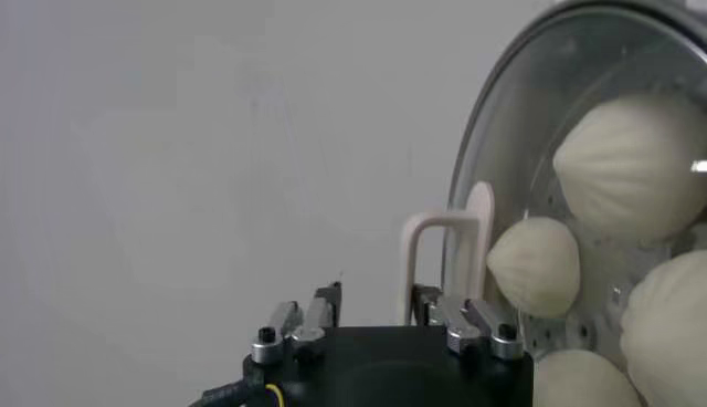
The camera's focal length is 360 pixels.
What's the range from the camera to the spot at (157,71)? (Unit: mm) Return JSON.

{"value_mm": 494}

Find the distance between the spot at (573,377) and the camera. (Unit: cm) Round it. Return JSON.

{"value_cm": 22}

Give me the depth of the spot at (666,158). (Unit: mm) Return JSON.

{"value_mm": 170}

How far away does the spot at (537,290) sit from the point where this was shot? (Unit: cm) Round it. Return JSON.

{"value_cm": 25}

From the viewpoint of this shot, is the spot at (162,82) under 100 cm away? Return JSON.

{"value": true}

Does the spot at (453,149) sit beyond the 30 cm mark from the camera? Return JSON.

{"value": true}

